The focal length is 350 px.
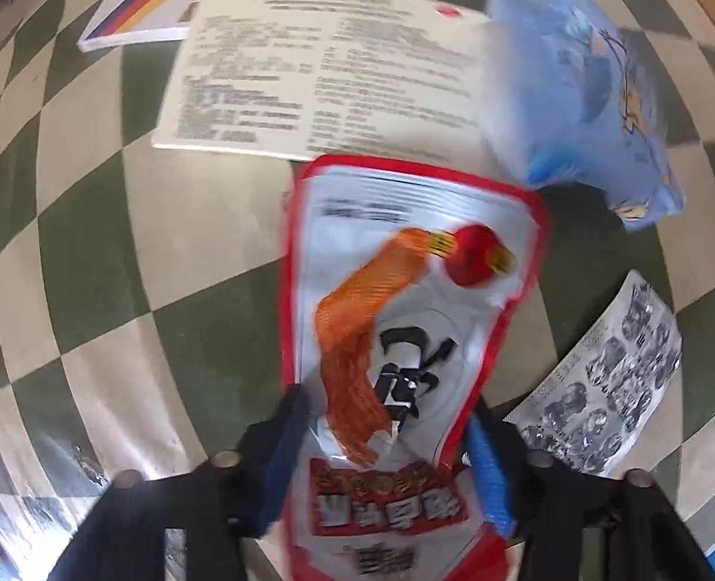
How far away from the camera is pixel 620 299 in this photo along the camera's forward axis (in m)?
0.101

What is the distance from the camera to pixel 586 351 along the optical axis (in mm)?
100

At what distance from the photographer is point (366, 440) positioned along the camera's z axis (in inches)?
3.98

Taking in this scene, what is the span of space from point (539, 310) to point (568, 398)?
0.034 meters

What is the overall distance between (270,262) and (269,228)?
1.0 cm

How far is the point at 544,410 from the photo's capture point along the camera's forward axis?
102mm

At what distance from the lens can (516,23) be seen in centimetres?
9.9

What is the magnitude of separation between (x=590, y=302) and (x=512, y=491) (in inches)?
2.90

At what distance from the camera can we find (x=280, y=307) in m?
0.104

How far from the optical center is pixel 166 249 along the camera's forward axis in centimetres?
10.7

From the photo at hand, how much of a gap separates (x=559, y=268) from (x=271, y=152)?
0.102 m

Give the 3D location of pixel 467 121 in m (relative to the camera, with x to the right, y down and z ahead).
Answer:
(0.036, -0.056, 0.103)

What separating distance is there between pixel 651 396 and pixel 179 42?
243 mm

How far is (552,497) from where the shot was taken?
57 mm

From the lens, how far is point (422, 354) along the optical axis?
0.320 ft

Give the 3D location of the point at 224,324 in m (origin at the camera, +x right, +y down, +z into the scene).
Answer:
(-0.042, 0.010, 0.105)

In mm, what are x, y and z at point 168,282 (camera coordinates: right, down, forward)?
(-64, -3, 106)

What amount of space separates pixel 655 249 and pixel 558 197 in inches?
2.01
